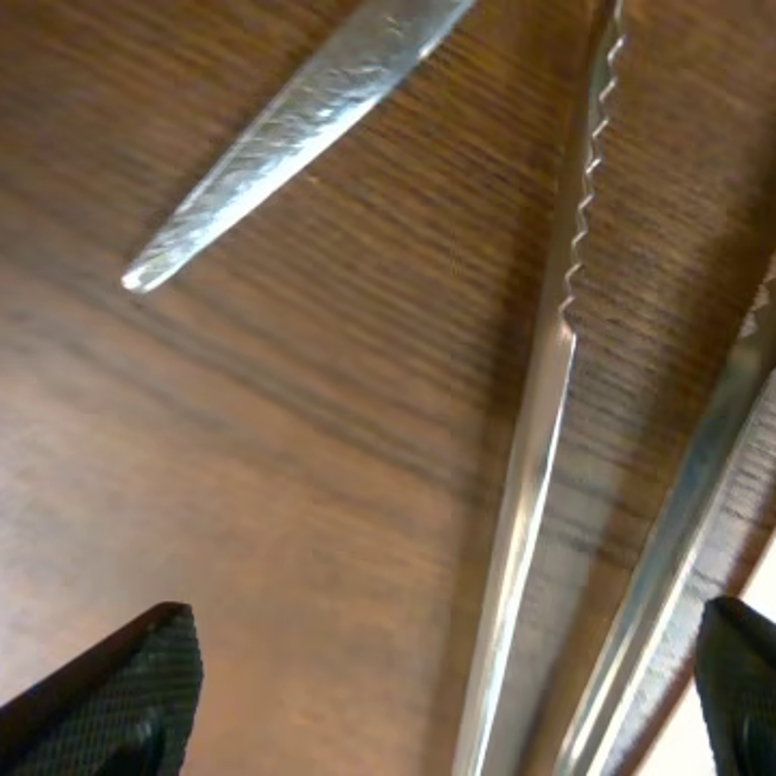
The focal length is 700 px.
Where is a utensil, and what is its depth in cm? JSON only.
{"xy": [391, 33], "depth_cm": 10.3}
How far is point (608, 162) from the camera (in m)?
0.11
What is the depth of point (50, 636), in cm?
15.0
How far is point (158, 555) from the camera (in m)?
0.14
